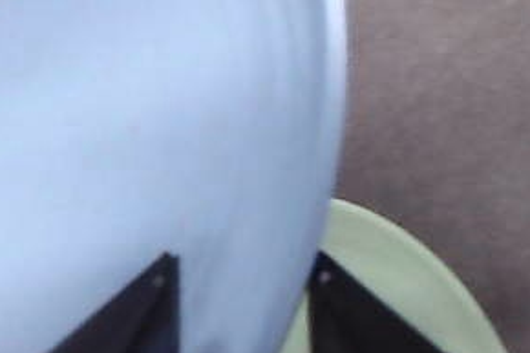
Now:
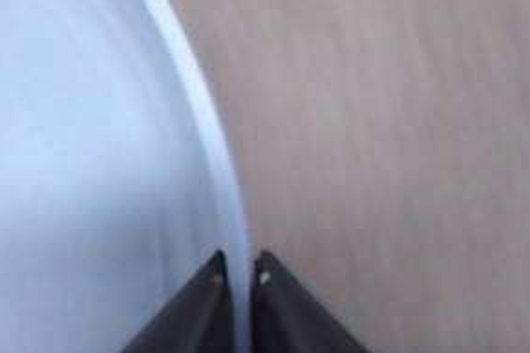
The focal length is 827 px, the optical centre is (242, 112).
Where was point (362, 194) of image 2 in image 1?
[409, 70]
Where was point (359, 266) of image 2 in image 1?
[413, 142]
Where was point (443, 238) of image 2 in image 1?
[495, 103]
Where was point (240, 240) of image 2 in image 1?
moved
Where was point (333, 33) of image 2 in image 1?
out of view
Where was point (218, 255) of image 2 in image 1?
on the gripper
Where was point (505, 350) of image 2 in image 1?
out of view
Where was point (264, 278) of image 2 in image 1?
on the gripper
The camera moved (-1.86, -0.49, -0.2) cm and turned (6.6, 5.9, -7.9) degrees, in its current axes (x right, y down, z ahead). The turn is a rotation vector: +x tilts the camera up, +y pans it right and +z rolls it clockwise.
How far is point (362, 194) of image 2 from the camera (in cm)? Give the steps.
In image 1: (409, 70)
Lens distortion: small
Without the rotation = (409, 70) rotated by (-6.6, -5.9, 7.9) degrees = (320, 182)
Parallax in x = 320 - 362 = -42 px
Pixels from centre = 320 - 242 = 78 px
Depth = (focal length * move right - pixels from centre * move ahead) / parallax = (827 * (-1.86) - 78 * (-0.2)) / (-42) = (-1538.22 - (-15.6)) / (-42) = -1522.62 / (-42) = 36.3 cm
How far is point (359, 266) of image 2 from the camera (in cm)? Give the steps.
In image 1: (413, 142)
Lens distortion: small
Without the rotation = (413, 142) rotated by (-6.6, -5.9, 7.9) degrees = (315, 254)
Parallax in x = 315 - 359 = -44 px
Pixels from centre = 315 - 242 = 73 px
Depth = (focal length * move right - pixels from centre * move ahead) / parallax = (827 * (-1.86) - 73 * (-0.2)) / (-44) = (-1538.22 - (-14.6)) / (-44) = -1523.62 / (-44) = 34.6 cm
